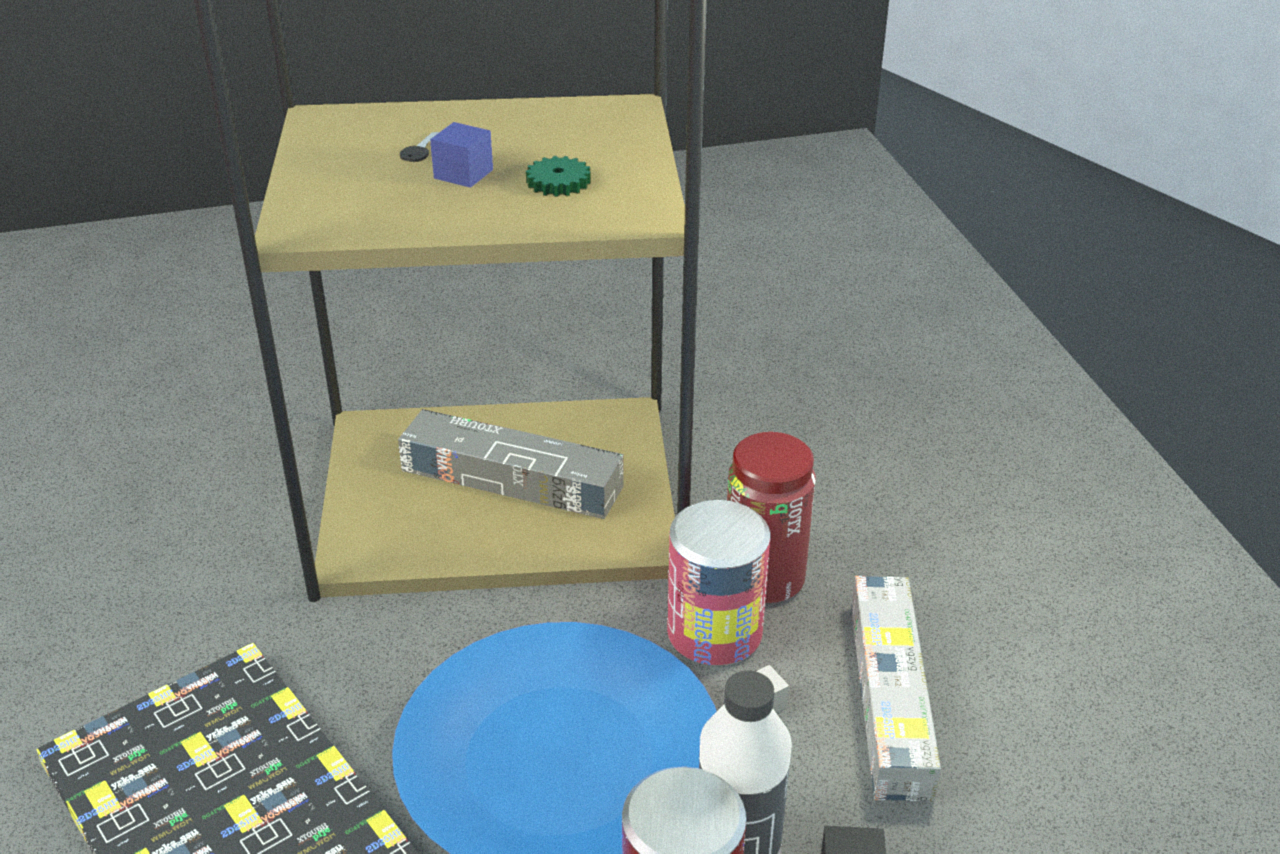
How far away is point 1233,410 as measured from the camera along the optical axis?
2.665 m

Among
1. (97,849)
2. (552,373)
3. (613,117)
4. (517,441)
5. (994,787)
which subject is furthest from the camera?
(552,373)

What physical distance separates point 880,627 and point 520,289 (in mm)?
618

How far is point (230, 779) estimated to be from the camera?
987 mm

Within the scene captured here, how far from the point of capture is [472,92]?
1.665 metres

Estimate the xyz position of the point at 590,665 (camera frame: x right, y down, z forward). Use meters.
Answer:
(-0.037, 0.180, 1.081)

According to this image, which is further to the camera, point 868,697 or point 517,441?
point 517,441

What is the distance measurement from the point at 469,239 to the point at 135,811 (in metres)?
0.447

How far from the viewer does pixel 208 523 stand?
4.015 feet

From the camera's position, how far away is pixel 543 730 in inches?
40.90

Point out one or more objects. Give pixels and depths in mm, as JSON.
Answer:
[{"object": "plate", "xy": [544, 738], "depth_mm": 1033}, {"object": "jar", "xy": [779, 500], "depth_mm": 1078}]

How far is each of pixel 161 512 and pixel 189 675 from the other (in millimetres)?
219

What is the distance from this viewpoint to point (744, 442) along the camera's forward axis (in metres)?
1.104

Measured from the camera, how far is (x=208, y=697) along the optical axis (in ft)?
3.431

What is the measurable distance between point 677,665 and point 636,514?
18.3 cm

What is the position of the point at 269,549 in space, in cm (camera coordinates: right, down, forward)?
(-31.0, 10.2, 119.8)

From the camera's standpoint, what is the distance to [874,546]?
120.3cm

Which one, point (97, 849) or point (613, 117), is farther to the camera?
point (613, 117)
